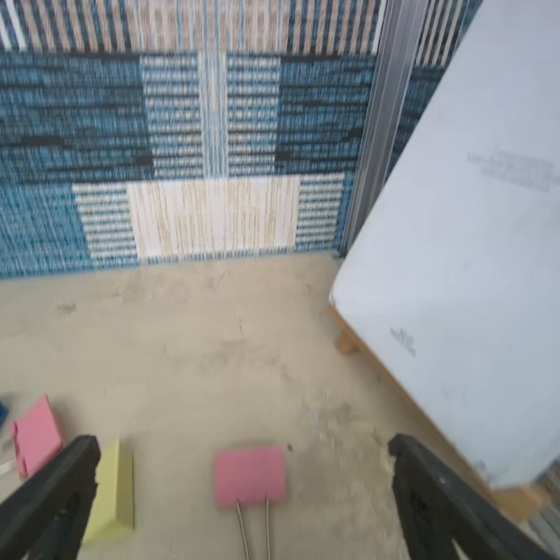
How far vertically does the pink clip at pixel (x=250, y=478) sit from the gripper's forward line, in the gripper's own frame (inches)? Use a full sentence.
Viewed through the wrist-mounted camera, the pink clip at pixel (x=250, y=478) is displaced vertically from the gripper's boresight by 5.3 in down.
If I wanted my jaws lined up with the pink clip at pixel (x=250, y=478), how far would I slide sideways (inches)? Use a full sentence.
Lining my fingers up with the pink clip at pixel (x=250, y=478) takes a sideways move of 0.1 in to the right.
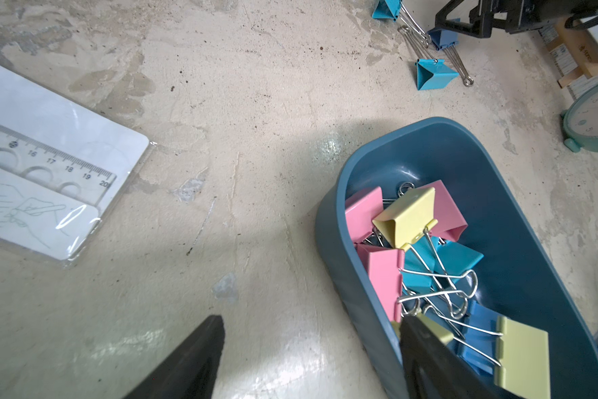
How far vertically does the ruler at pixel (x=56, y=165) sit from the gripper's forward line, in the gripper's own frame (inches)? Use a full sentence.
Viewed through the wrist-mounted camera, the ruler at pixel (x=56, y=165) is displaced vertically from the gripper's boresight by 1.8 in up.
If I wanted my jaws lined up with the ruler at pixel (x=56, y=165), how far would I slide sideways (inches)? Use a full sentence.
Lining my fingers up with the ruler at pixel (x=56, y=165) takes a sideways move of 5.9 in to the left.
